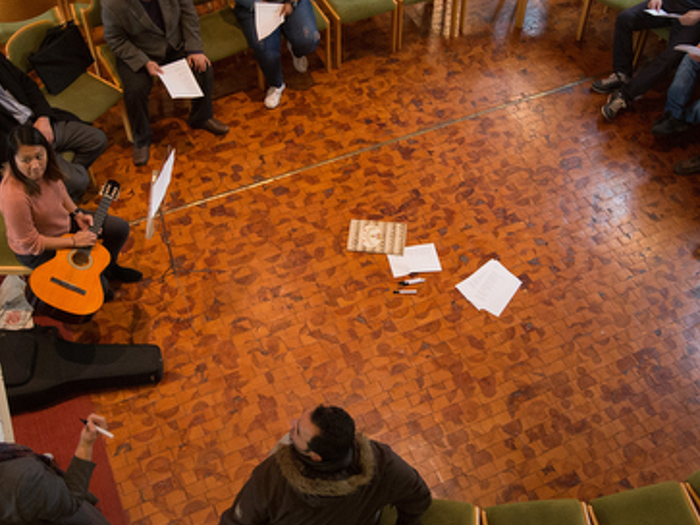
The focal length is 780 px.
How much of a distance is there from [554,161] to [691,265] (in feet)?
4.10

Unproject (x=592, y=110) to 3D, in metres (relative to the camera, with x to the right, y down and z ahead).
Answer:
(1.91, -1.19, 5.89)

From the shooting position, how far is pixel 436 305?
4.77 metres

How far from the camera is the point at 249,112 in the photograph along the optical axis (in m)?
5.94

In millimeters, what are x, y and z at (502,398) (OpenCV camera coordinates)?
(875, 777, 4366)

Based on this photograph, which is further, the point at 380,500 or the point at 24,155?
the point at 24,155

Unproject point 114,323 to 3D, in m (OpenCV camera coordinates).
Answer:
(-1.35, 0.35, 4.77)

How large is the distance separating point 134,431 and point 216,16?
10.3 ft

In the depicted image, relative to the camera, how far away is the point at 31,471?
2.81m

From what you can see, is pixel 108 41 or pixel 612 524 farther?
pixel 108 41

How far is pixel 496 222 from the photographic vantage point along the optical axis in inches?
204

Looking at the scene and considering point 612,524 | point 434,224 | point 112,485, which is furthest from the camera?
point 434,224

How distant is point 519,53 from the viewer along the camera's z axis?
635 centimetres

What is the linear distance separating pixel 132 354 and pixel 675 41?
4409 mm

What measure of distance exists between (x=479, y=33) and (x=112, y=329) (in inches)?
151

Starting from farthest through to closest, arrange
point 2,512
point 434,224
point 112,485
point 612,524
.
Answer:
point 434,224
point 112,485
point 612,524
point 2,512

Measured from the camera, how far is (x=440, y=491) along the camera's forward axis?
4.03 meters

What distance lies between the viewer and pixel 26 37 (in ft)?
17.0

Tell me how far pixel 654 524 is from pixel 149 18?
4.28 metres

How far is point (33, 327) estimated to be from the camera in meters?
4.65

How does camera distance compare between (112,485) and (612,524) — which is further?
(112,485)

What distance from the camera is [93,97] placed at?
5.44 metres

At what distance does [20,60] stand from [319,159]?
1957mm
